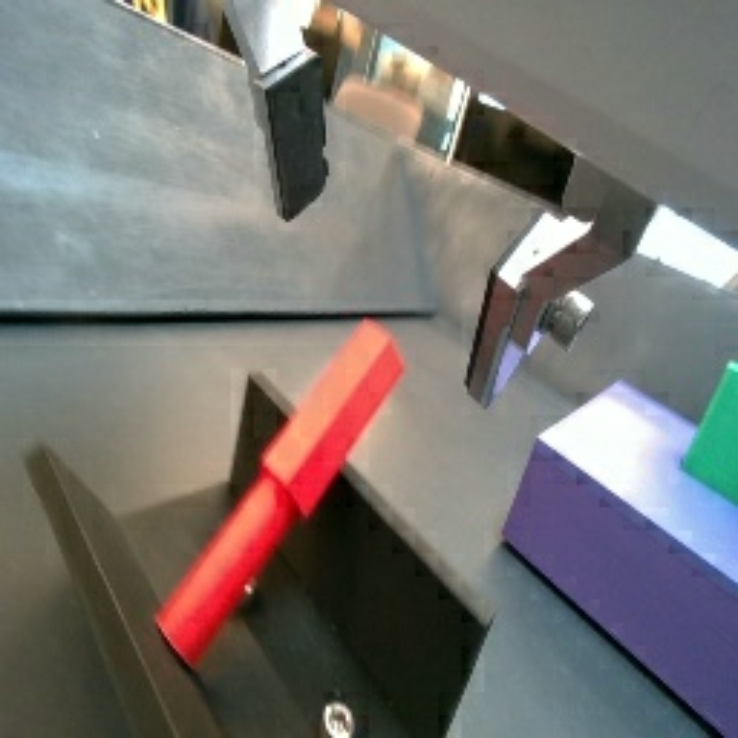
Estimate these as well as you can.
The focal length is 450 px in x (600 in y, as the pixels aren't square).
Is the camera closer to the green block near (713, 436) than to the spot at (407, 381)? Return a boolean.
true
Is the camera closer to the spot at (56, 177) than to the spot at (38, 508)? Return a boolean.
false
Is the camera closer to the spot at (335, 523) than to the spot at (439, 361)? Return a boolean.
true
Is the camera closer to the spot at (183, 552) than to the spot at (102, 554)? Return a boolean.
false
